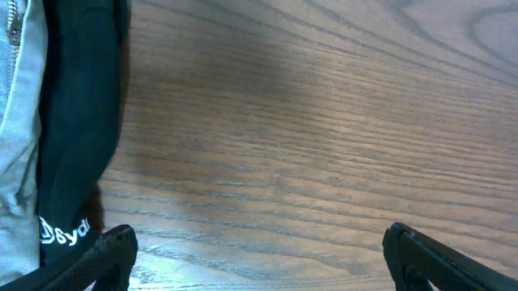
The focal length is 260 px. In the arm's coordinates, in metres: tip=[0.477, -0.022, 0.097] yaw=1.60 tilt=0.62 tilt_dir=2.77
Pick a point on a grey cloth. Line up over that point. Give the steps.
Grey cloth: pixel (20, 73)
Spot straight below the gripper: (221, 205)
Error right in the picture ~ -0.113 m
Error up in the picture ~ 0.075 m
Picture right, in the arm's axes = (cos(yaw), sin(yaw)) = (cos(1.60), sin(1.60)) = (-0.029, 1.000)
Picture up, in the arm's axes = (-sin(yaw), cos(yaw)) = (-1.000, -0.029)
Move = error right * picture right + error up * picture up = -0.113 * (-0.029, 1.000) + 0.075 * (-1.000, -0.029) = (-0.072, -0.115) m
Target = tip + move = (0.477, -0.022) + (-0.072, -0.115) = (0.405, -0.137) m
Distance to move = sqrt((-0.072)**2 + (-0.115)**2) = 0.136 m
Lined up already (within 0.02 m)? 0.136 >= 0.02, so no
